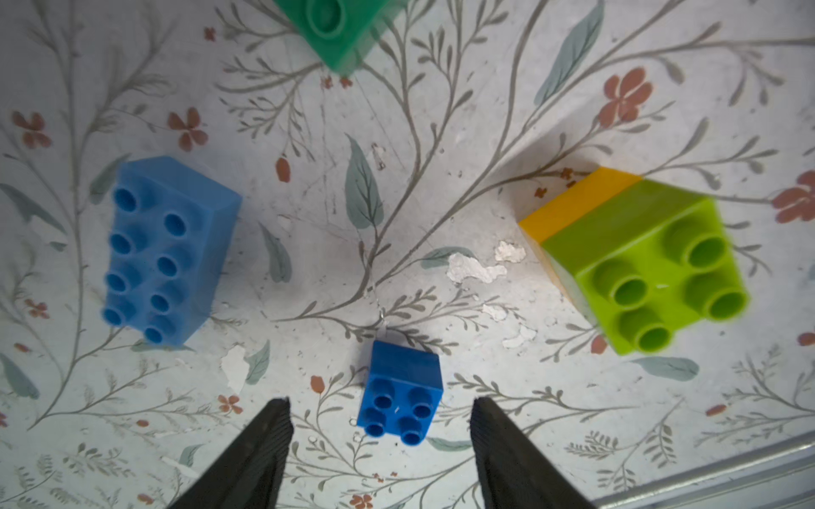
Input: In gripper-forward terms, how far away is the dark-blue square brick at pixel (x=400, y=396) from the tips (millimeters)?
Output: 18 mm
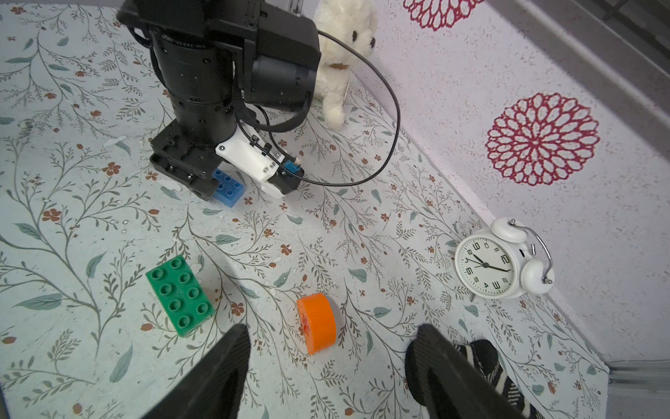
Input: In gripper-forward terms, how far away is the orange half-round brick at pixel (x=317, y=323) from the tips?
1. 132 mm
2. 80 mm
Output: 1
